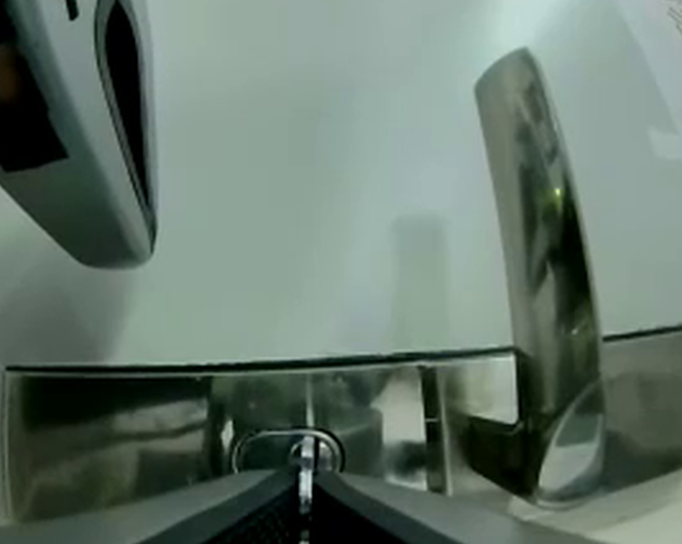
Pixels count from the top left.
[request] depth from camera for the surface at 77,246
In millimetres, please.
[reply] roughly 95 millimetres
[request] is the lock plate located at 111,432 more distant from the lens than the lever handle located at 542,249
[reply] yes
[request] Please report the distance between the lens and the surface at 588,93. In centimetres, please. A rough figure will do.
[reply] roughly 19 centimetres
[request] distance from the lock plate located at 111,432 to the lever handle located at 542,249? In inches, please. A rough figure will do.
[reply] roughly 6 inches
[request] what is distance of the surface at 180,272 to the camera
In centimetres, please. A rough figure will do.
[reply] roughly 15 centimetres
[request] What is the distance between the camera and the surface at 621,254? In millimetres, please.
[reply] roughly 168 millimetres
